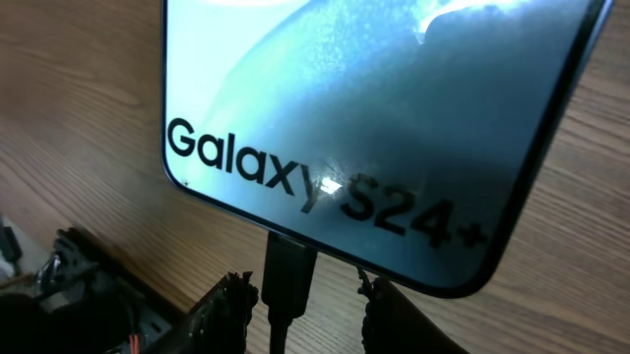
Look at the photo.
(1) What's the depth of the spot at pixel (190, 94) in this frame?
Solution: 6.9 cm
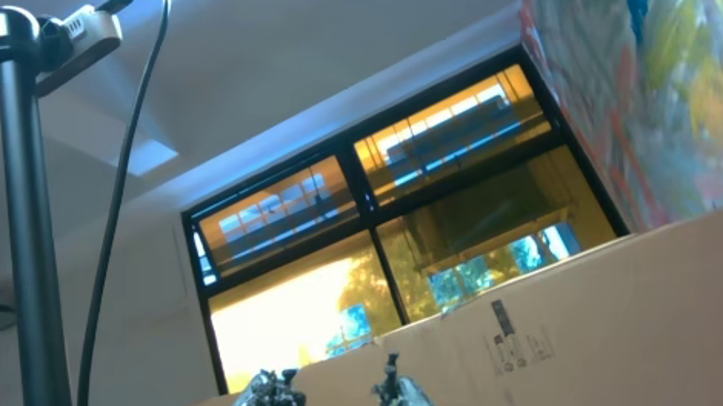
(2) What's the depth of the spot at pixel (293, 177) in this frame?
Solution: 346.8 cm
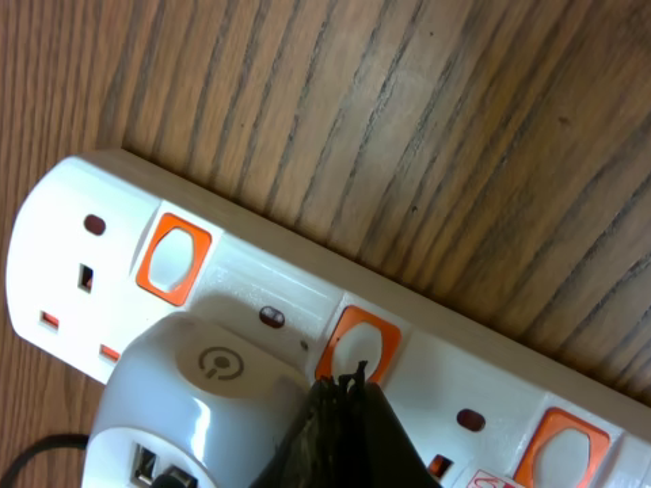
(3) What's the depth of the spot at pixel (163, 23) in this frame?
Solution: 12.4 cm
